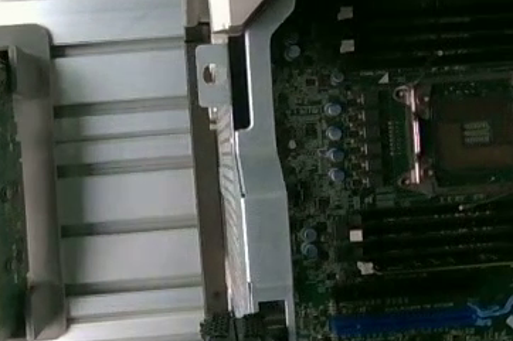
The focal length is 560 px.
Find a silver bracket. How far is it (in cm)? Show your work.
Location: (211, 58)
Edge pixels: (211, 44), (214, 106)
Span in pixels = √((214 - 211)² + (106 - 44)²) = 62 px
Real span ≈ 2.4 cm
Depth = focal length · real span / span in pixels = 560 · 2.4 / 62 = 21.7 cm
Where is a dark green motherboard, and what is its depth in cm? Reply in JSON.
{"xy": [464, 130], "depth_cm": 35.3}
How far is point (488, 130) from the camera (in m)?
0.353
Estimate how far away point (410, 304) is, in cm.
35.6
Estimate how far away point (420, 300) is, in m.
0.356
